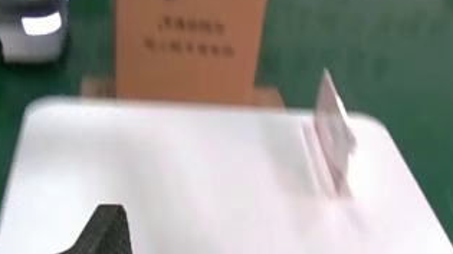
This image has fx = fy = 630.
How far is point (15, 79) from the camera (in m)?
2.260
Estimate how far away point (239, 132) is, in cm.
96.6
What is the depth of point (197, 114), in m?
0.997
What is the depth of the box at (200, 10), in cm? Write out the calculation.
Real size: about 43.9 cm
Endpoints: (114, 6), (263, 14)
Apparent size = sqrt((263 - 114)^2 + (14 - 6)^2) = 149 px
Distance from the camera = focal length * real size / apparent size = 630 * 43.9 / 149 = 185.6 cm
